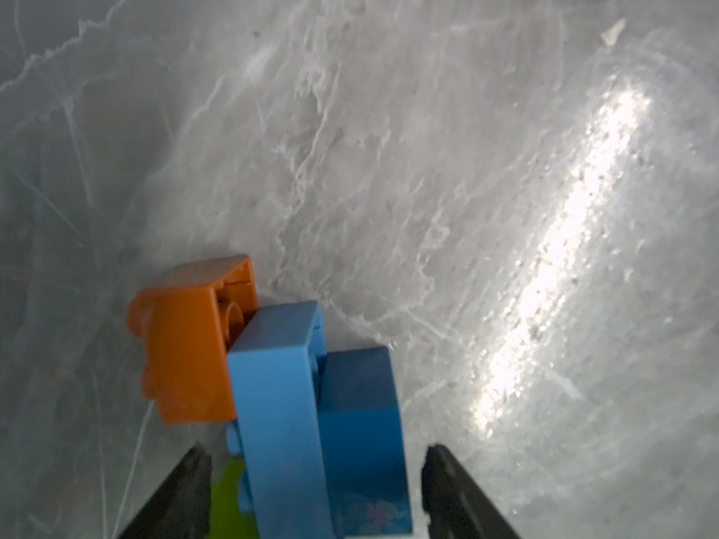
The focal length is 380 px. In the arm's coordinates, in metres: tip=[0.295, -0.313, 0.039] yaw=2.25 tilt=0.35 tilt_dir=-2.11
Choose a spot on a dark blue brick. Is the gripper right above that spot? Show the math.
Dark blue brick: pixel (363, 424)
Where the gripper would land: (324, 464)
Gap right in the picture ≈ 0.010 m
Gap up in the picture ≈ 0.014 m
Picture right, in the arm's axes = (cos(yaw), sin(yaw)) = (cos(2.25), sin(2.25)) = (-0.628, 0.778)
Picture up, in the arm's axes = (-sin(yaw), cos(yaw)) = (-0.778, -0.628)
Move = gap right × picture right + gap up × picture up = 0.010 × (-0.628, 0.778) + 0.014 × (-0.778, -0.628) = (-0.017, -0.001) m
New position = tip + move = (0.295, -0.313) + (-0.017, -0.001) = (0.278, -0.314) m
Distance to move = √((-0.017)² + (-0.001)²) = 0.017 m
Lined up (within 0.02 m)? 0.017 < 0.02, so yes
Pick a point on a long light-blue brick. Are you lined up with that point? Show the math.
Long light-blue brick: pixel (281, 424)
Where the gripper would land: (324, 464)
Gap right in the picture ≈ -0.008 m
Gap up in the picture ≈ 0.014 m
Picture right, in the arm's axes = (cos(yaw), sin(yaw)) = (cos(2.25), sin(2.25)) = (-0.628, 0.778)
Picture up, in the arm's axes = (-sin(yaw), cos(yaw)) = (-0.778, -0.628)
Move = gap right × picture right + gap up × picture up = -0.008 × (-0.628, 0.778) + 0.014 × (-0.778, -0.628) = (-0.006, -0.015) m
New position = tip + move = (0.295, -0.313) + (-0.006, -0.015) = (0.289, -0.328) m
Distance to move = √((-0.006)² + (-0.015)²) = 0.016 m
Lined up (within 0.02 m)? 0.016 < 0.02, so yes
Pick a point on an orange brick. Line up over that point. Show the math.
Orange brick: pixel (191, 342)
Where the gripper would land: (324, 464)
Gap right in the picture ≈ -0.028 m
Gap up in the picture ≈ 0.032 m
Picture right, in the arm's axes = (cos(yaw), sin(yaw)) = (cos(2.25), sin(2.25)) = (-0.628, 0.778)
Picture up, in the arm's axes = (-sin(yaw), cos(yaw)) = (-0.778, -0.628)
Move = gap right × picture right + gap up × picture up = -0.028 × (-0.628, 0.778) + 0.032 × (-0.778, -0.628) = (-0.007, -0.042) m
New position = tip + move = (0.295, -0.313) + (-0.007, -0.042) = (0.288, -0.355) m
Distance to move = √((-0.007)² + (-0.042)²) = 0.043 m
Lined up to begin with (within 0.02 m)? 0.043 ≥ 0.02, so no
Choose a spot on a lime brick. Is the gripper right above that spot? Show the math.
Lime brick: pixel (230, 525)
Where the gripper would land: (324, 464)
Gap right in the picture ≈ -0.015 m
Gap up in the picture ≈ 0.002 m
Picture right, in the arm's axes = (cos(yaw), sin(yaw)) = (cos(2.25), sin(2.25)) = (-0.628, 0.778)
Picture up, in the arm's axes = (-sin(yaw), cos(yaw)) = (-0.778, -0.628)
Move = gap right × picture right + gap up × picture up = -0.015 × (-0.628, 0.778) + 0.002 × (-0.778, -0.628) = (0.008, -0.013) m
New position = tip + move = (0.295, -0.313) + (0.008, -0.013) = (0.303, -0.326) m
Distance to move = √(0.008² + (-0.013)²) = 0.015 m
Lined up (within 0.02 m)? 0.015 < 0.02, so yes
